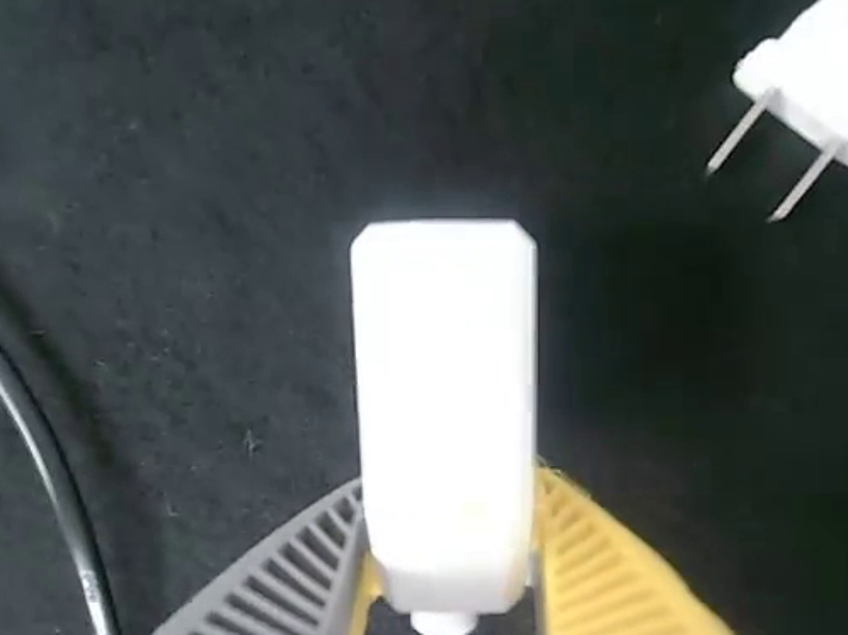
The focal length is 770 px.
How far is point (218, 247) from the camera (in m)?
0.147
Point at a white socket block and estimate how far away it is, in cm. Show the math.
Location: (443, 290)
Edge pixels: (443, 222), (443, 612)
Apparent size = 612 - 222 = 390 px
Real size: about 5.6 cm
Depth = focal length * real size / apparent size = 770 * 5.6 / 390 = 11.1 cm
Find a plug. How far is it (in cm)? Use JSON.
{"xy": [842, 70], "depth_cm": 11.6}
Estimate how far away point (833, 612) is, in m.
0.145
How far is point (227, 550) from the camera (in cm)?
15.9
